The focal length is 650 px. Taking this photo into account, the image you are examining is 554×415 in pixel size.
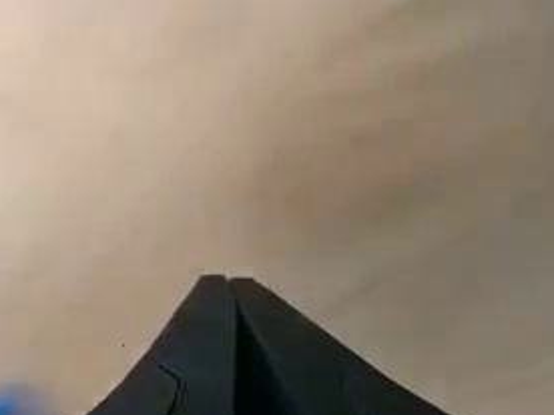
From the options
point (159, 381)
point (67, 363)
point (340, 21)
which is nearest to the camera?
point (159, 381)

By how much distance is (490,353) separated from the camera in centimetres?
12.1

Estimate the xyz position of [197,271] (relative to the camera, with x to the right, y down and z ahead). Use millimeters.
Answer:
(-16, 13, 129)

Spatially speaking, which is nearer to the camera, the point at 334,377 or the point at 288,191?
the point at 334,377

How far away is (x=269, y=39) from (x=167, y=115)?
2.3cm

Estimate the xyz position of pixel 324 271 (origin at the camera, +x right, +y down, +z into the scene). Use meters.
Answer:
(0.008, 0.012, 0.121)

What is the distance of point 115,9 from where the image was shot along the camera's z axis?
10.5cm

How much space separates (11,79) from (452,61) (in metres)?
0.077

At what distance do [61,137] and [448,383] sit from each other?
3.39 inches

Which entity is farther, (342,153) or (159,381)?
(342,153)

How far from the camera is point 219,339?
0.081 meters

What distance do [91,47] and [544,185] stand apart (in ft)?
0.248

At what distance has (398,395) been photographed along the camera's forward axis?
0.228ft

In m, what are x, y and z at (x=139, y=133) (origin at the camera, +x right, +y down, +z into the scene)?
(-0.025, -0.013, 0.116)

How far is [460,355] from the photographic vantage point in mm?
123

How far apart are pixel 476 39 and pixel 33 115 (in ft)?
0.256

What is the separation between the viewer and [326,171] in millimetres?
111

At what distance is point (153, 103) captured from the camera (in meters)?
0.112

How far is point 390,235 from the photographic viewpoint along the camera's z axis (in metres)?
0.114

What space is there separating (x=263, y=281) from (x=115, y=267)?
0.032 m

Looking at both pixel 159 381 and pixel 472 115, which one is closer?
pixel 159 381

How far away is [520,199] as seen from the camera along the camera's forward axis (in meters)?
0.106

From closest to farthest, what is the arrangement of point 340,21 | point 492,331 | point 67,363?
point 340,21
point 492,331
point 67,363
